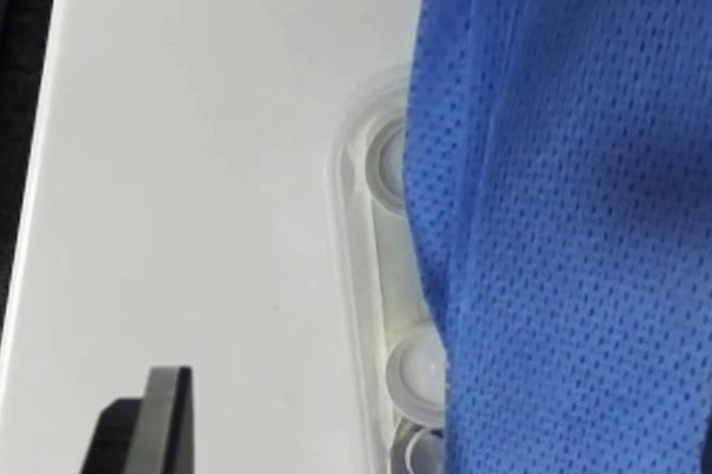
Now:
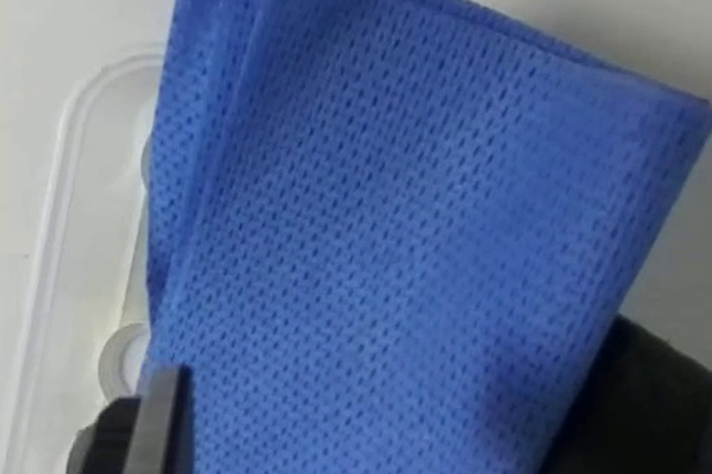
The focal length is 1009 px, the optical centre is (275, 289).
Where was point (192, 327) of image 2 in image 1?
[492, 322]
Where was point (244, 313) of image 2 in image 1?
[550, 293]
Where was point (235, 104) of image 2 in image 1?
[502, 101]
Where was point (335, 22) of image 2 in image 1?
out of view
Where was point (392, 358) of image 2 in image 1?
out of view
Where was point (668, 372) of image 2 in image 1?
out of view
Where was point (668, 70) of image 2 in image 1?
out of view
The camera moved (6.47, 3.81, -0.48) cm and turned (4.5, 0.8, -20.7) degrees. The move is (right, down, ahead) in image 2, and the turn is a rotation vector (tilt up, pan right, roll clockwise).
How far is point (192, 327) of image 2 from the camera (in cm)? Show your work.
In image 1: (492, 322)
Lens distortion: small
Without the rotation = (492, 322) rotated by (-4.5, -0.8, 20.7) degrees = (439, 473)
Parallax in x = 439 − 192 = 247 px
Pixels from centre = 439 − 275 = 164 px
Depth = (focal length × move right − pixels from centre × move ahead) / parallax = (1009 × 6.47 − 164 × (-0.48)) / 247 = (6528.23 − (-78.72)) / 247 = 6606.95 / 247 = 26.7 cm
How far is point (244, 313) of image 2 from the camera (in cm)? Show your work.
In image 1: (550, 293)
Lens distortion: small
Without the rotation = (550, 293) rotated by (-4.5, -0.8, 20.7) degrees = (504, 466)
Parallax in x = 504 − 244 = 260 px
Pixels from centre = 504 − 275 = 229 px
Depth = (focal length × move right − pixels from centre × move ahead) / parallax = (1009 × 6.47 − 229 × (-0.48)) / 260 = (6528.23 − (-109.92)) / 260 = 6638.15 / 260 = 25.5 cm
